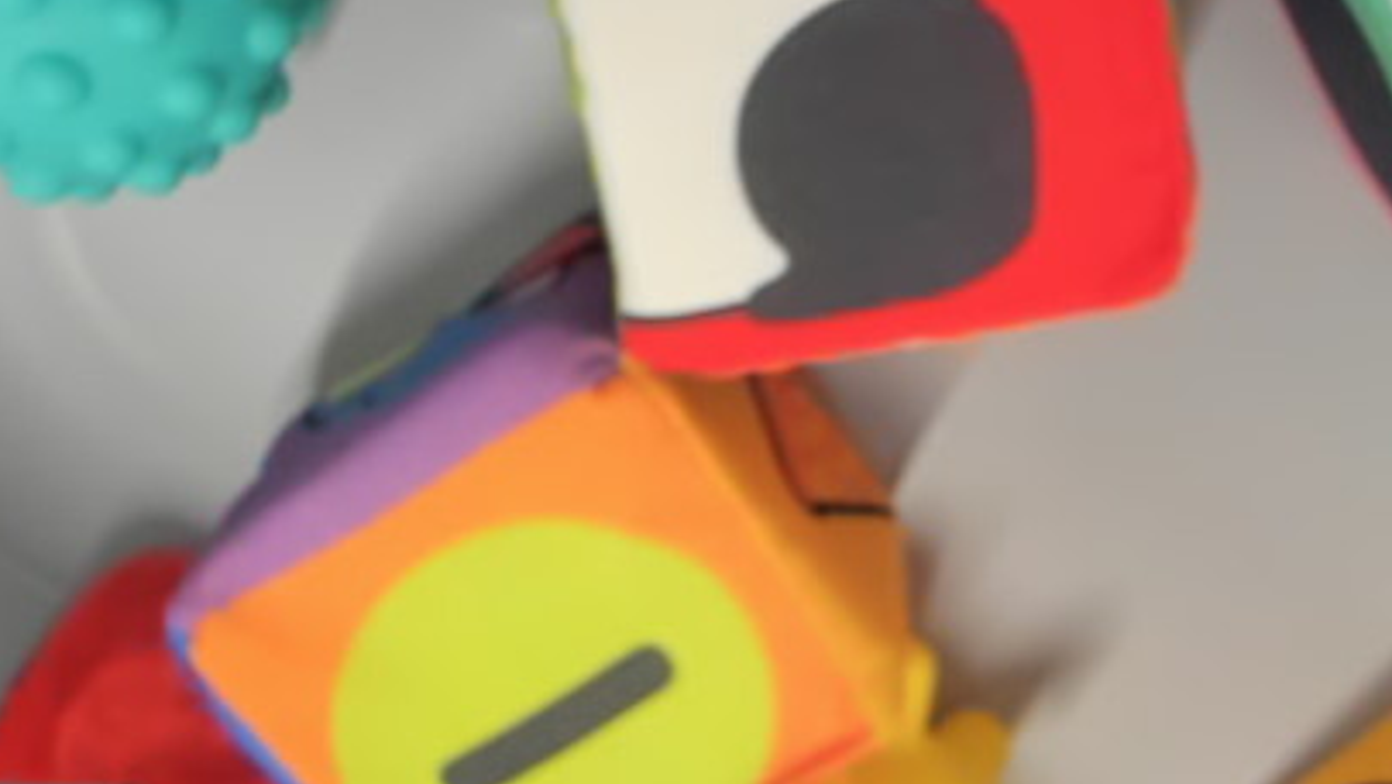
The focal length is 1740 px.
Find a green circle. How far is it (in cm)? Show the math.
Position in the image: (558, 692)
Edge pixels: (341, 776), (758, 637)
Apparent size = sqrt((758 - 341)**2 + (776 - 637)**2) = 440 px
Physical size ~ 6.4 cm
Depth = focal length * physical size / apparent size = 1740 * 6.4 / 440 = 25.3 cm
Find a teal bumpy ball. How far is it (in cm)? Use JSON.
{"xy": [94, 63], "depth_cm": 24.0}
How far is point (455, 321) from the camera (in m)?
0.279
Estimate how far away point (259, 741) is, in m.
0.253
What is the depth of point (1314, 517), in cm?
32.2
